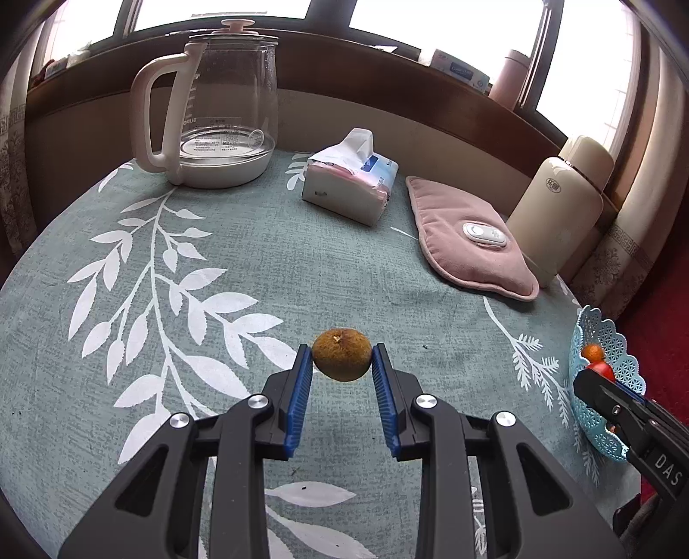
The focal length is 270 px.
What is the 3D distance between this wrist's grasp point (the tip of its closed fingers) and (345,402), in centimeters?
4.0

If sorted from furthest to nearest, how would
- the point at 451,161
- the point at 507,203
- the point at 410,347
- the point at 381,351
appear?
the point at 507,203, the point at 451,161, the point at 410,347, the point at 381,351

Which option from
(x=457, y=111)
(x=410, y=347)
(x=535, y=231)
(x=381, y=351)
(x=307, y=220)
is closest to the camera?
(x=381, y=351)

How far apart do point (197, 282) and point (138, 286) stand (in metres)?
0.048

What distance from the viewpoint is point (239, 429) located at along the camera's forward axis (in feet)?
0.209

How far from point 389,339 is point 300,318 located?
6.5 cm

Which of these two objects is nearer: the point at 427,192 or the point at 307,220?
the point at 307,220

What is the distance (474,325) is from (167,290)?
257 mm

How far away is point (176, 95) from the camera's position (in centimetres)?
18.2

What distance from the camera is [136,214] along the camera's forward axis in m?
0.195

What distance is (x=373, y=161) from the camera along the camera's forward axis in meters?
0.308

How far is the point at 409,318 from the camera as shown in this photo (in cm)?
20.8

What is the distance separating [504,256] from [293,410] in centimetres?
28.6

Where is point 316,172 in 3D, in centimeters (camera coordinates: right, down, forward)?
(-2.7, -12.0, 26.6)

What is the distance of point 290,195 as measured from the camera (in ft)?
0.960

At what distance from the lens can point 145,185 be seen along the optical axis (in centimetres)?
23.3

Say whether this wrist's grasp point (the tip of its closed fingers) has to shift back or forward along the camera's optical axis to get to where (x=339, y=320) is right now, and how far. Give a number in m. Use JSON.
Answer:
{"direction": "forward", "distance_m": 0.058}

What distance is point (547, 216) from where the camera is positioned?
10.99 inches

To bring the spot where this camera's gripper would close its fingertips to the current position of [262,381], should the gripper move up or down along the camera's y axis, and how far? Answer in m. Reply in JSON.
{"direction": "down", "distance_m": 0.021}

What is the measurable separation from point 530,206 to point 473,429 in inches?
14.50

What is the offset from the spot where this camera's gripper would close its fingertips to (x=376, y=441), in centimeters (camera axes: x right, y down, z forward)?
(2.0, 5.7, 0.3)

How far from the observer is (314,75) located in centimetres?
34.5

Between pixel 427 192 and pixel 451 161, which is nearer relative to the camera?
pixel 427 192

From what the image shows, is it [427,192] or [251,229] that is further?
[427,192]

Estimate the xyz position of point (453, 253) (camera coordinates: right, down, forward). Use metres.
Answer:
(0.117, -0.032, 0.258)

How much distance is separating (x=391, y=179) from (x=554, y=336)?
0.287 m

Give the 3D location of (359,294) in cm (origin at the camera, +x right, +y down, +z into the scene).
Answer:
(1.4, 0.8, 20.8)
